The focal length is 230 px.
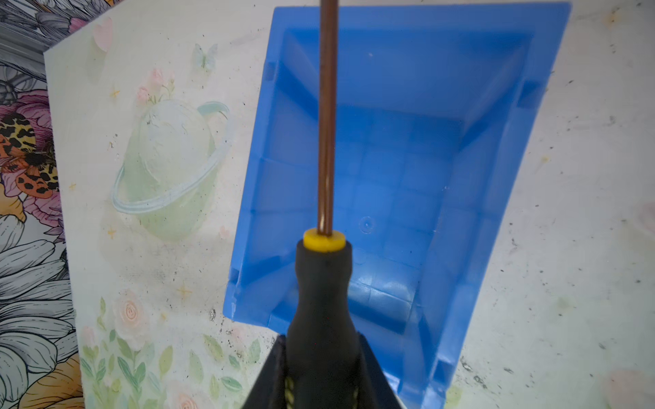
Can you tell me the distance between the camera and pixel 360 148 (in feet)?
0.82

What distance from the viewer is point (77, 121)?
446 mm

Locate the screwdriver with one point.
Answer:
[321, 293]

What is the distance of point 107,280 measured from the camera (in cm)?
42.3

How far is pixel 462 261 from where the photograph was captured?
12.5 cm

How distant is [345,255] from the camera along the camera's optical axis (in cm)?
7.9

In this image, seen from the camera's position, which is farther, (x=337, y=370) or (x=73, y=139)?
(x=73, y=139)

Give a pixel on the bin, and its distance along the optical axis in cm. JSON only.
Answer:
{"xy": [268, 177], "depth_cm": 18.0}

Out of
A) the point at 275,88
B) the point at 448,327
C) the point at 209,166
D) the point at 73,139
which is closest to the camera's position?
the point at 448,327

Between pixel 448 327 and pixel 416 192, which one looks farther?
pixel 416 192

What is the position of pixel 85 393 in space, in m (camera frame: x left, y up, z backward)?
(0.486, -0.351, -0.467)

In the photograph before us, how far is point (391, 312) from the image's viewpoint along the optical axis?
0.24 m

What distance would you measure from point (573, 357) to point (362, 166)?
9.60 inches

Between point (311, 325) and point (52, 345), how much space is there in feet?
2.37

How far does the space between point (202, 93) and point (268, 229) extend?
248mm

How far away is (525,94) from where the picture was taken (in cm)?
10.7

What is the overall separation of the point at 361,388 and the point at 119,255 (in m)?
0.51

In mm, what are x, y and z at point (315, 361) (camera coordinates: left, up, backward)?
(2, -45, -72)

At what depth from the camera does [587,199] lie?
0.615 feet
